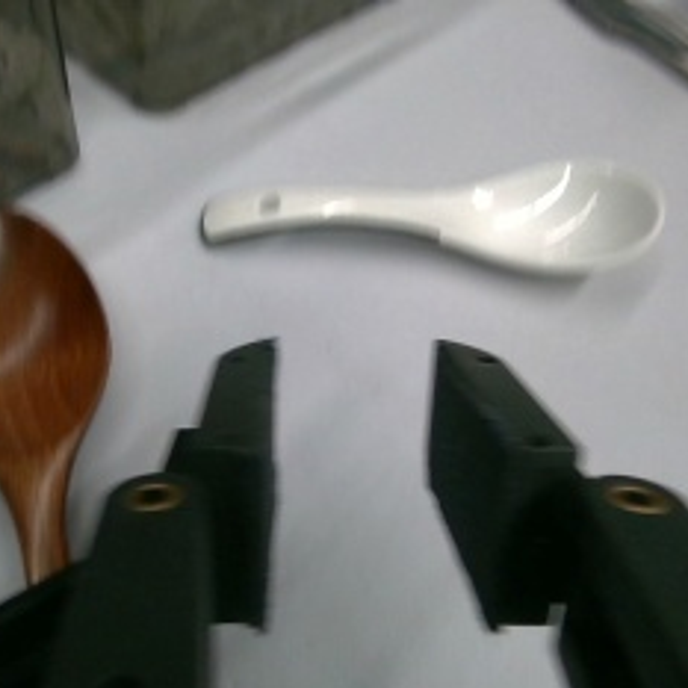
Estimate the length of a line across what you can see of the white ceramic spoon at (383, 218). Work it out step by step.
Real size ≈ 13.1 cm
Opposite edges: (205, 218), (659, 218)
Size in the image = 659 − 205 = 454 px
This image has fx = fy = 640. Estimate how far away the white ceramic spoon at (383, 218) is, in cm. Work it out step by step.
Distance = focal length × real size / size in the image = 640 × 13.1 / 454 = 18.5 cm
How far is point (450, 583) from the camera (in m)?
0.14
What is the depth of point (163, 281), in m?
0.18
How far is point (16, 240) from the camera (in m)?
0.16
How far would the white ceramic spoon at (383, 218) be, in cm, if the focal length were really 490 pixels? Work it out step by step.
Distance = focal length × real size / size in the image = 490 × 13.1 / 454 = 14.1 cm
